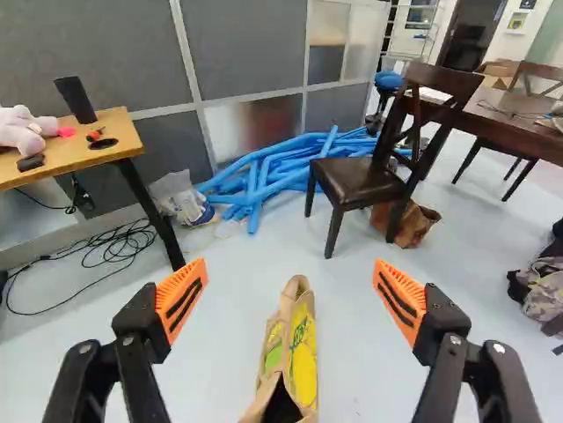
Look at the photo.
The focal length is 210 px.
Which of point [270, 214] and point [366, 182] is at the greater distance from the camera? point [270, 214]
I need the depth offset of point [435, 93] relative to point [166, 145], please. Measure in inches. approximately -11.9 inches
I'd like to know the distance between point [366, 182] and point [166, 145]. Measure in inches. approximately 47.7 inches
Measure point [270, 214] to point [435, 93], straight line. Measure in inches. approximately 45.5 inches
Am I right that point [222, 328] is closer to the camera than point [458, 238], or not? yes
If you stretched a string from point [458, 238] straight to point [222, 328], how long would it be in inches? approximately 61.1 inches
